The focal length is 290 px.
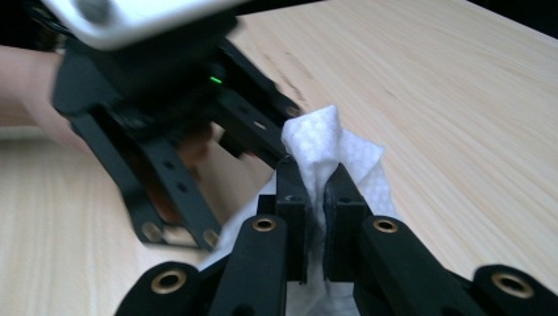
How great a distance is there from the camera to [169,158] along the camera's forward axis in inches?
4.43

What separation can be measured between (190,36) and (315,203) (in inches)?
2.44

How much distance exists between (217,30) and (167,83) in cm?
3.6

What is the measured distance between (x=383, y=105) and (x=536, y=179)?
12.3 cm

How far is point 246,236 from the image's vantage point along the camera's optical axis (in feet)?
0.211

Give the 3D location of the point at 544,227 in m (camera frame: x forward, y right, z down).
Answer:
(0.179, 0.167, 0.044)

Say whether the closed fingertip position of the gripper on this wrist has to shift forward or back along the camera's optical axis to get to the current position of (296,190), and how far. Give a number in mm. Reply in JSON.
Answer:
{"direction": "back", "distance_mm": 32}

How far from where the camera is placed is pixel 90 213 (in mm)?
186

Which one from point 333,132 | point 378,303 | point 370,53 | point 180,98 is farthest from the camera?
point 370,53

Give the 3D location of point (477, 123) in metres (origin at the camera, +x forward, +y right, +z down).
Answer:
(0.244, 0.170, -0.030)

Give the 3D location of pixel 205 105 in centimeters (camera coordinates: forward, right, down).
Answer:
(12.7, -3.2, -2.3)

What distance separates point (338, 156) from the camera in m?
0.099

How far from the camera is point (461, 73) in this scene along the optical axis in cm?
29.6

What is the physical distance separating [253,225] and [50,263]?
0.165 m

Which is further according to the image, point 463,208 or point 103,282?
point 463,208

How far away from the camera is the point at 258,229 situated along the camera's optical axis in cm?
6.7

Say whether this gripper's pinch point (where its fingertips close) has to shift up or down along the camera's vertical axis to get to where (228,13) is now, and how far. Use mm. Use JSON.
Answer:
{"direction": "up", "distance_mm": 51}

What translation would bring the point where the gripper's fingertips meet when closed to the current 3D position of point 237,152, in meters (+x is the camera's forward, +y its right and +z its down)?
(0.049, -0.032, -0.010)

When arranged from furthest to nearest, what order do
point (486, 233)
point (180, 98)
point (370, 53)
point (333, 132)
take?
point (370, 53) → point (486, 233) → point (180, 98) → point (333, 132)

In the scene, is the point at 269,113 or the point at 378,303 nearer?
the point at 378,303

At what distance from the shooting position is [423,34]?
0.352m

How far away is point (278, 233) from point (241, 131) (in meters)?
0.077

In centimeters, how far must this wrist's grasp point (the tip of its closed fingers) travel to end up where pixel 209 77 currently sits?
5.6

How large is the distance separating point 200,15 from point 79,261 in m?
0.164

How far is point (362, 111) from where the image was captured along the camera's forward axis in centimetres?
25.5

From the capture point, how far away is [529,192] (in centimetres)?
19.6

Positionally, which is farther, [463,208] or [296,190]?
[463,208]
